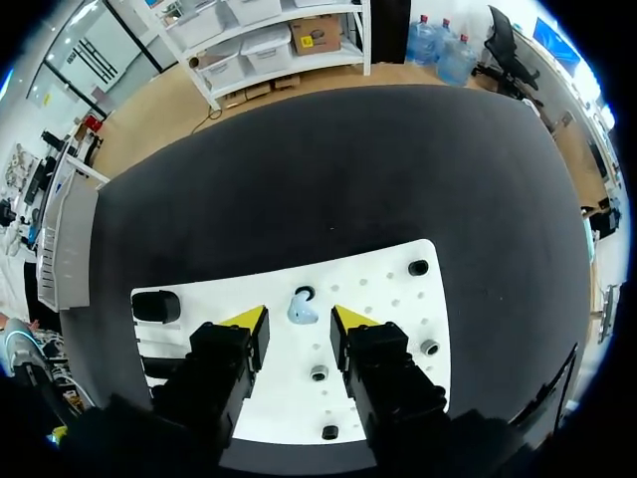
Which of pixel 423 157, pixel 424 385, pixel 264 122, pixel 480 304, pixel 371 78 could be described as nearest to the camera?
pixel 424 385

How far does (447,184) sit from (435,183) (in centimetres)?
1.2

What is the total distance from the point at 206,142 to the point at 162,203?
86mm

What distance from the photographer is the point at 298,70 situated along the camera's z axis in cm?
108.5

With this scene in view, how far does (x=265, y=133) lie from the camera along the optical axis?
0.192 m

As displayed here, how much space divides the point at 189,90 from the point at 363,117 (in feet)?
7.376

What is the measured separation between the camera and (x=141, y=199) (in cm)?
20.9

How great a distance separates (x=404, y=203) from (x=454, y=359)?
0.135m

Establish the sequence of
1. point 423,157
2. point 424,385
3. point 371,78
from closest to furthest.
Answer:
1. point 424,385
2. point 423,157
3. point 371,78

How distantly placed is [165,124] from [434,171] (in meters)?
2.113

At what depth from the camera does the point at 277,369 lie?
0.131m

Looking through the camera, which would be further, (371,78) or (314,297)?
(371,78)

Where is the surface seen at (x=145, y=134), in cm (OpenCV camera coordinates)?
(-160.3, -97.6, 147.7)

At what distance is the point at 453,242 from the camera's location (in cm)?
13.6

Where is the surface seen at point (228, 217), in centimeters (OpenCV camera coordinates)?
(-6.8, -1.3, 17.5)

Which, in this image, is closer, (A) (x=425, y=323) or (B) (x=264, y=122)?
(A) (x=425, y=323)

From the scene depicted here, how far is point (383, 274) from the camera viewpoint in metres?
0.136

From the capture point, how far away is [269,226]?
16.6 centimetres

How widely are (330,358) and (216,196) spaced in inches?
6.62

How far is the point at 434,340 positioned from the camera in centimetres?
11.7

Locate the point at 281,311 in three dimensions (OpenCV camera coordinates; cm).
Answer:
(-1.8, 5.6, 14.2)

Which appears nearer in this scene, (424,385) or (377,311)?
(424,385)

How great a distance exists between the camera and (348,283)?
139mm
